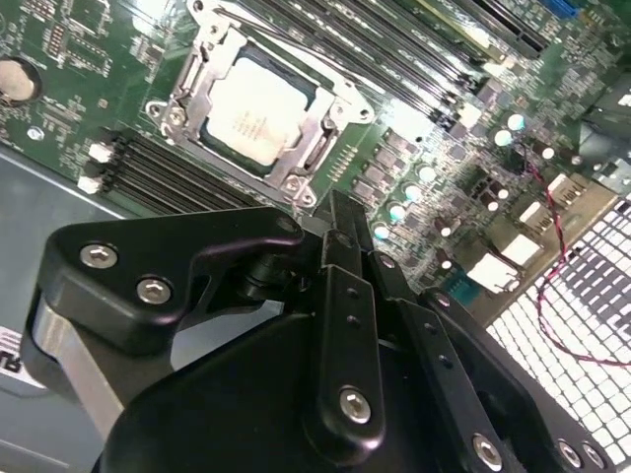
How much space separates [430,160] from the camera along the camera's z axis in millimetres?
214

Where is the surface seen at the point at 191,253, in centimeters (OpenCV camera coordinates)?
(-2.6, 0.4, 8.3)

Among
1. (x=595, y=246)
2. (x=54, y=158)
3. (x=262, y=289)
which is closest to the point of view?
(x=262, y=289)

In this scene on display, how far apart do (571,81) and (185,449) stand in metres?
0.229

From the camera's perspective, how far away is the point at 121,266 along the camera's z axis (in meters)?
0.071

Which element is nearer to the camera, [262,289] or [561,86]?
[262,289]

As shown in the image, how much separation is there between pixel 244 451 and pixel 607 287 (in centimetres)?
17.5

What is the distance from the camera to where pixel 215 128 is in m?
0.202

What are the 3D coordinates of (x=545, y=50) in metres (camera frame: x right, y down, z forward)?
(0.113, -0.089, 0.187)

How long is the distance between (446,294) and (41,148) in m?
0.228

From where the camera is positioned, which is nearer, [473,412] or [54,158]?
[473,412]

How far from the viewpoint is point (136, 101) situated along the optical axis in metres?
0.205

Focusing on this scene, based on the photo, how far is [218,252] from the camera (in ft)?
0.293

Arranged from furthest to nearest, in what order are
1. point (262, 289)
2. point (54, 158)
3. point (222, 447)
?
point (54, 158)
point (262, 289)
point (222, 447)

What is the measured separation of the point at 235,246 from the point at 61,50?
0.178m

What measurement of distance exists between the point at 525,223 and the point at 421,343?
0.158 meters

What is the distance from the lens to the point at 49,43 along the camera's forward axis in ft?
0.637

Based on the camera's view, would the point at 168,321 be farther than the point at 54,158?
No

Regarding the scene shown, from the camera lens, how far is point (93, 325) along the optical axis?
67 millimetres

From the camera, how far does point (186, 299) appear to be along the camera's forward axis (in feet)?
0.236

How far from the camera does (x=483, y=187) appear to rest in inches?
8.25

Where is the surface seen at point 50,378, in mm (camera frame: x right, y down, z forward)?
(-53, 29, 77)

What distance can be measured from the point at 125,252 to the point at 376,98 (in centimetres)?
16.1
